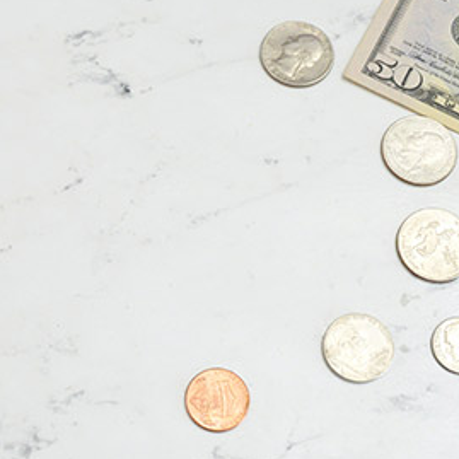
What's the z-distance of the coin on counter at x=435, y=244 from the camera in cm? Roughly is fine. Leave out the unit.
38
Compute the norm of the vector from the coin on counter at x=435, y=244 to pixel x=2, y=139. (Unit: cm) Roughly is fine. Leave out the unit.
14
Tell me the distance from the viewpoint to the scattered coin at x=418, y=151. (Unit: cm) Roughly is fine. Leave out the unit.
39
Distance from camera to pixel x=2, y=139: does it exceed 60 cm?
no
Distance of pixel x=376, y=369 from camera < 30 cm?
no
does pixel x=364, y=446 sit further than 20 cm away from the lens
yes
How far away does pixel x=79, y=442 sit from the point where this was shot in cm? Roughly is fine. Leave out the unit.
37
